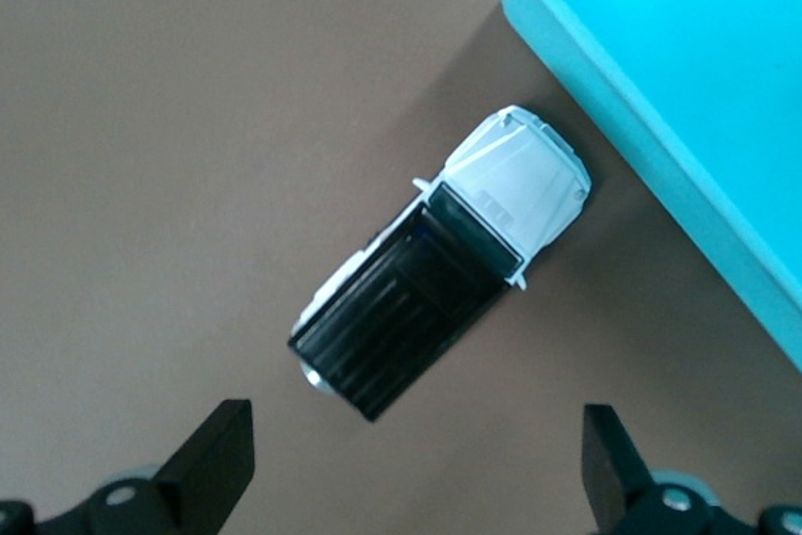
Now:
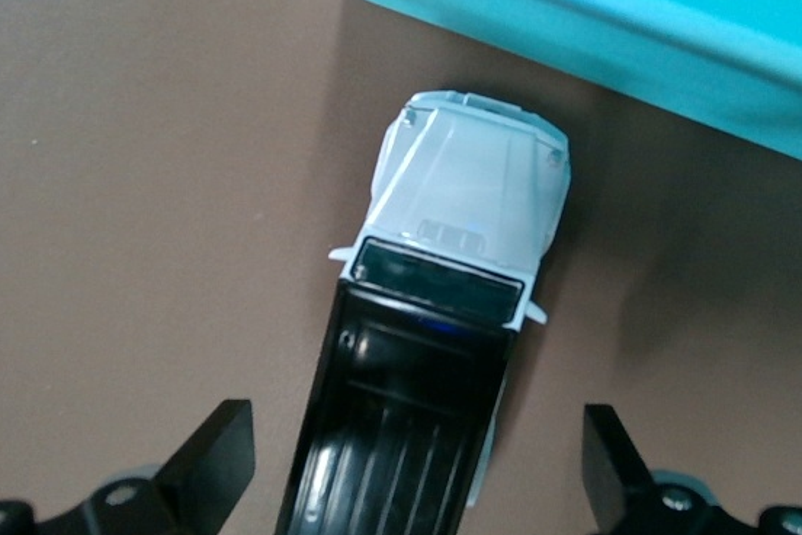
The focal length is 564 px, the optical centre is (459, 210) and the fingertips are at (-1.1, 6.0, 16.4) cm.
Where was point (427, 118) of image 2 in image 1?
[516, 128]
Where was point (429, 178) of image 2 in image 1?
[498, 166]
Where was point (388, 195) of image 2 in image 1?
[467, 163]
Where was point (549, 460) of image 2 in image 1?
[469, 378]
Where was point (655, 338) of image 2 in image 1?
[575, 336]
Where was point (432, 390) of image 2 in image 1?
[444, 295]
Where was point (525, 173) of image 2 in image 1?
[558, 194]
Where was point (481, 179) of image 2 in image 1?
[530, 184]
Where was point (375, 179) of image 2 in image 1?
[462, 147]
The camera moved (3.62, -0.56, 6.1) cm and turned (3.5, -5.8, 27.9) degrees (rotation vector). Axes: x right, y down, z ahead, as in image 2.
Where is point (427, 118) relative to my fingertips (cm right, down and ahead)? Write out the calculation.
Same point in image 1: (516, 128)
Lens distortion: small
Corrected for the turn = (516, 128) rotated by (-3.5, 5.8, -27.9) degrees = (534, 130)
Disparity in x = 534 - 427 = 107 px
Pixels from centre = 534 - 459 = 75 px
Depth = (focal length × move right - pixels from centre × move ahead) / disparity = (564 × 3.62 - 75 × 6.1) / 107 = (2041.68 - 457.5) / 107 = 1584.18 / 107 = 14.8 cm
Right of the camera = (x - centre x) × depth / focal length = (427 - 459) × 14.8 / 564 = -0.8 cm
Down from the camera = (y - centre y) × depth / focal length = (118 - 210) × 14.8 / 564 = -2.4 cm
Offset = (right, down, depth) - fingertips = (-0.8, -2.4, 14.8) - (-1.1, 6.0, 16.4) = (0.3, -8.4, -1.6) cm
Would closing now pinch that exact spot? no
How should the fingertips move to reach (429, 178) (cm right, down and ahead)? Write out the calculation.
Same point in image 1: (498, 166)
Lens distortion: small
Corrected for the turn = (498, 166) rotated by (-3.5, 5.8, -27.9) degrees = (536, 172)
Disparity in x = 536 - 429 = 107 px
Pixels from centre = 536 - 459 = 77 px
Depth = (focal length × move right - pixels from centre × move ahead) / disparity = (564 × 3.62 - 77 × 6.1) / 107 = (2041.68 - 469.7) / 107 = 1571.98 / 107 = 14.7 cm
Right of the camera = (x - centre x) × depth / focal length = (429 - 459) × 14.7 / 564 = -0.8 cm
Down from the camera = (y - centre y) × depth / focal length = (178 - 210) × 14.7 / 564 = -0.8 cm
Offset = (right, down, depth) - fingertips = (-0.8, -0.8, 14.7) - (-1.1, 6.0, 16.4) = (0.3, -6.8, -1.7) cm
Would closing now pinch that exact spot? no
